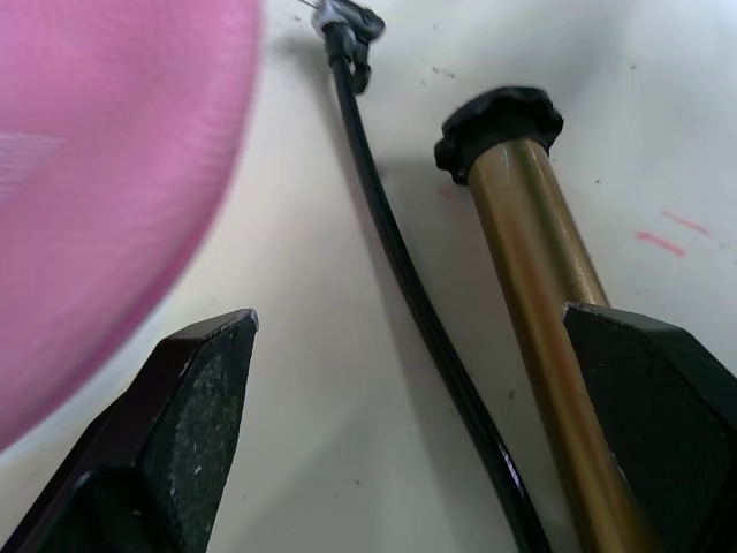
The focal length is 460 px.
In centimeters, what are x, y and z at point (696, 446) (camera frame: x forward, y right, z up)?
(6.2, 4.5, -2.3)

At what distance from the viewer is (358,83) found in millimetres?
190

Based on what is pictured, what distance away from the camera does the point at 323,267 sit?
0.143 meters

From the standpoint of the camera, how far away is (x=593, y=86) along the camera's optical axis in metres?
0.219

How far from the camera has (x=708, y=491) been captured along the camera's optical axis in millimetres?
60

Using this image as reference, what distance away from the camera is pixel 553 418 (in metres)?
0.120

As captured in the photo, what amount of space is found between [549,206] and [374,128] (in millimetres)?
75

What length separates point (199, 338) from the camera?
2.92 inches

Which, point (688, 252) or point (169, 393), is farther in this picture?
point (688, 252)

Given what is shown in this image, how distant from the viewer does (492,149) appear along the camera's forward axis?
158 millimetres

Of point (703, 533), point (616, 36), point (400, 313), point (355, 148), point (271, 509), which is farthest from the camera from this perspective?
point (616, 36)

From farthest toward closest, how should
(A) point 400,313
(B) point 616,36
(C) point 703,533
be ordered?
(B) point 616,36 → (A) point 400,313 → (C) point 703,533

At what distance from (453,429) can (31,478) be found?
0.332ft

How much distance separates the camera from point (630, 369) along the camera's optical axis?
77 millimetres

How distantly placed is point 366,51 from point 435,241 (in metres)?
0.101

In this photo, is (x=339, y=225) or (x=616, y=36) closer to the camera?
(x=339, y=225)

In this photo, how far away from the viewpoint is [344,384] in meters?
0.125

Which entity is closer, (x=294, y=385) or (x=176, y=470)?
(x=176, y=470)

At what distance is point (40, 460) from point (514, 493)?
11.3 cm

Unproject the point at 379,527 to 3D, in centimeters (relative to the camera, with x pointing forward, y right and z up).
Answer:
(10.9, 0.2, -6.0)

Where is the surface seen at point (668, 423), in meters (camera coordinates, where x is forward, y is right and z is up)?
(0.068, 0.045, -0.022)

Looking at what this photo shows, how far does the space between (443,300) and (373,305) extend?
2.2 cm
